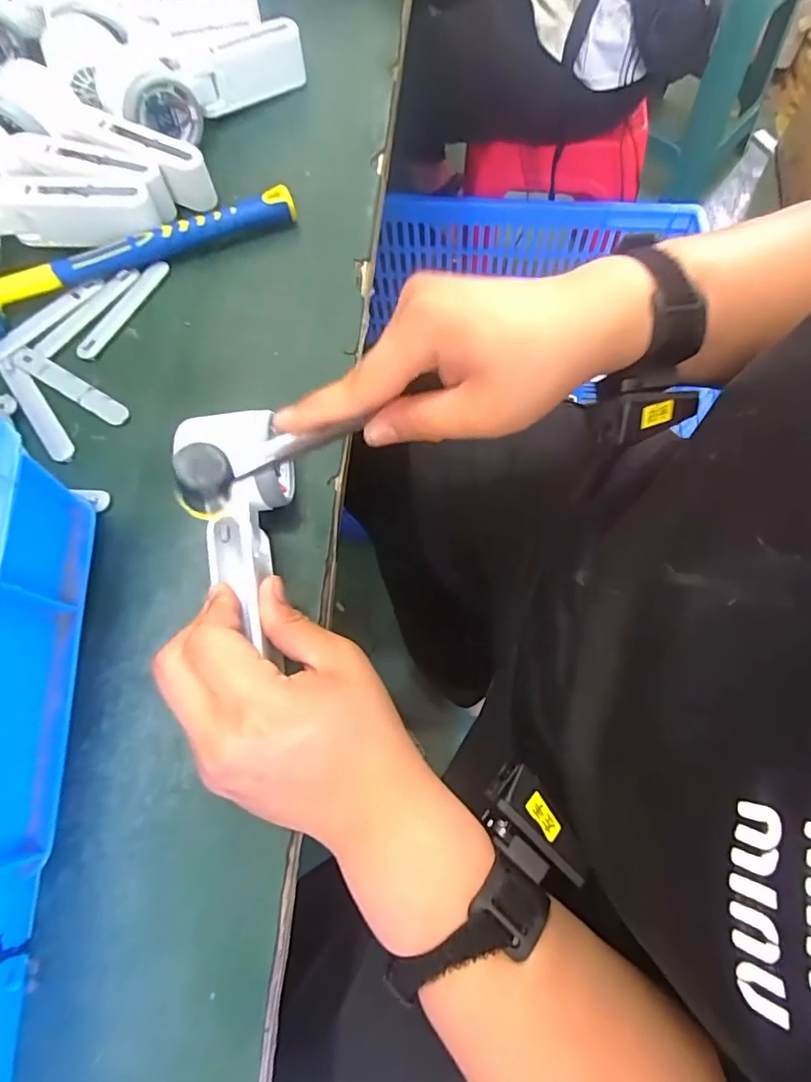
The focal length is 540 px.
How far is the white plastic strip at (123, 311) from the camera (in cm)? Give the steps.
Edge pixels: (165, 262), (80, 359)
Physical size: about 9.4 cm
Size in the image = sqrt((165 - 80)^2 + (359 - 262)^2) = 129 px
Distance = focal length * physical size / size in the image = 540 * 9.4 / 129 = 39.3 cm
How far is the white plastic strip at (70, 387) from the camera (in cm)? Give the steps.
Edge pixels: (15, 352), (126, 421)
Physical size: about 8.9 cm
Size in the image = sqrt((126 - 15)^2 + (421 - 352)^2) = 131 px
Distance = focal length * physical size / size in the image = 540 * 8.9 / 131 = 36.7 cm
